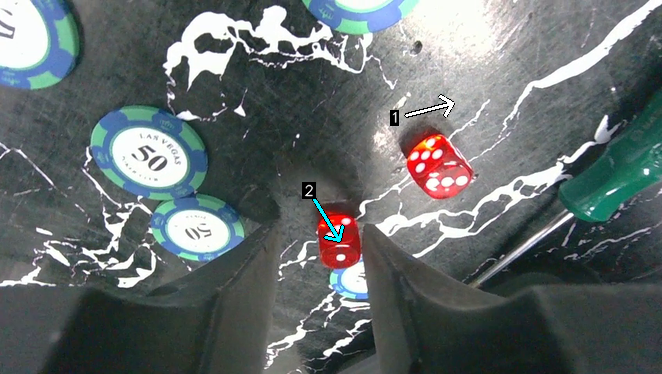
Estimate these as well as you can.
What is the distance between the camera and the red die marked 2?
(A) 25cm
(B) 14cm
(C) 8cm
B
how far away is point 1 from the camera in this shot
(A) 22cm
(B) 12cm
B
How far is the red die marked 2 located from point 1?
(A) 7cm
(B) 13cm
A
